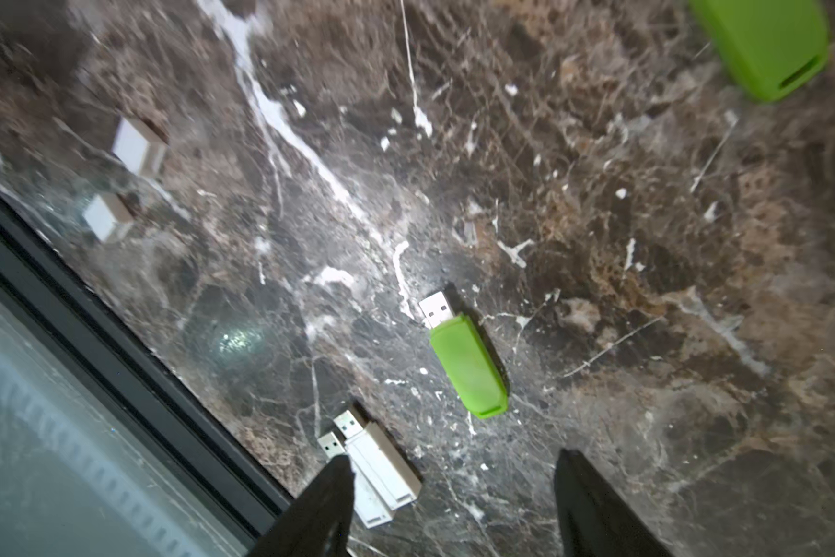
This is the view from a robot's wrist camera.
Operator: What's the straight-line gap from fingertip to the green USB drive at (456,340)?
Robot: approximately 4.8 centimeters
